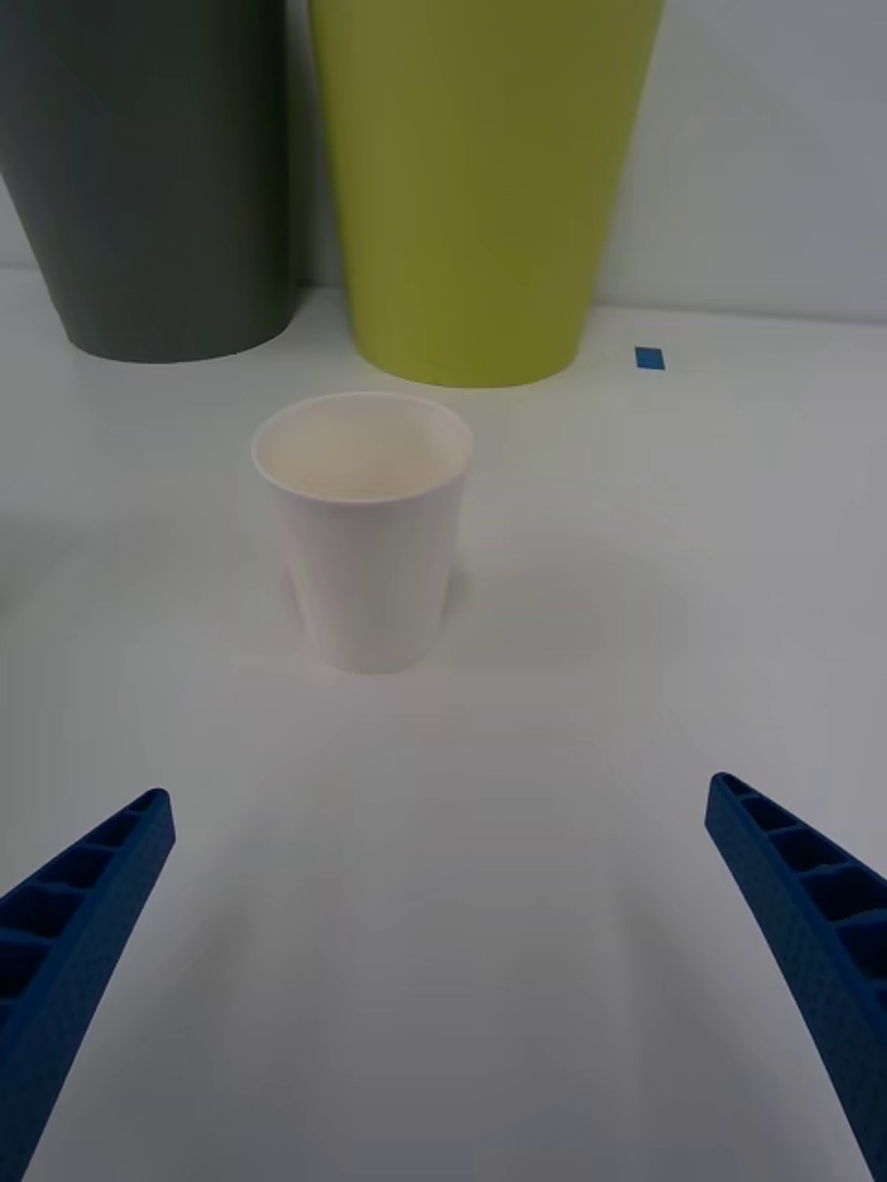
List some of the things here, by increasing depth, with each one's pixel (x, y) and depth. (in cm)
white paper cup: [366, 488]; 26.8 cm
yellow-green bin: [477, 148]; 36.1 cm
dark gray bin: [143, 143]; 37.7 cm
blue square sticker: [645, 357]; 50.3 cm

